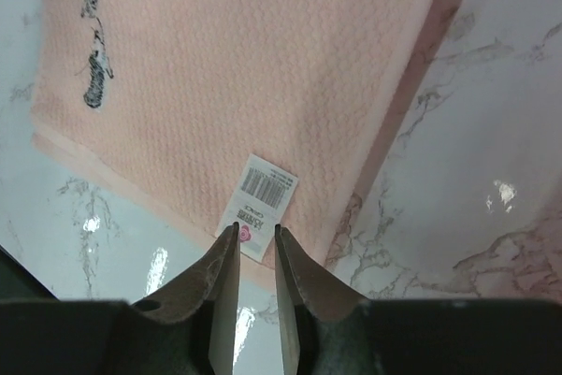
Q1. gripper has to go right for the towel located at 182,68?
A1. No

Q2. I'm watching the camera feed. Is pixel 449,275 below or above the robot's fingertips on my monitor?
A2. Pixel 449,275 appears below the robot's fingertips in the image.

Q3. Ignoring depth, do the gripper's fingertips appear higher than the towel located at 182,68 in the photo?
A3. No.

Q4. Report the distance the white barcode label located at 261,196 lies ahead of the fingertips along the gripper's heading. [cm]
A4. 4.3 cm or so.

